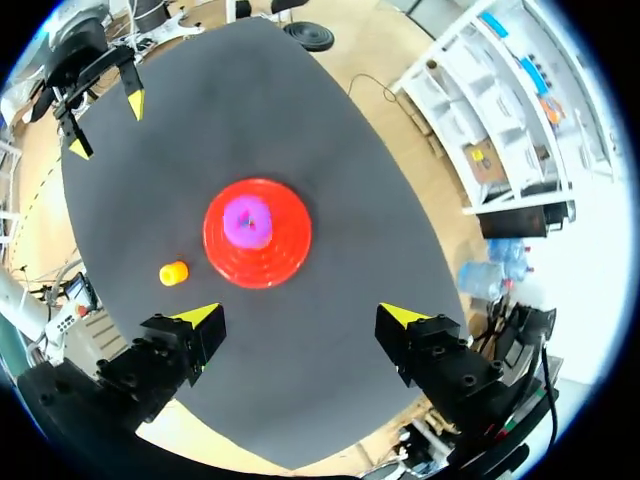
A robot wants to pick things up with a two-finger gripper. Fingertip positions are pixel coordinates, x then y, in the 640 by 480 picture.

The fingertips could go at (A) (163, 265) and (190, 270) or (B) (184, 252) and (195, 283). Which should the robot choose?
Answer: A

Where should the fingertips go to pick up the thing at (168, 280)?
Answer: [[171, 257], [182, 288]]

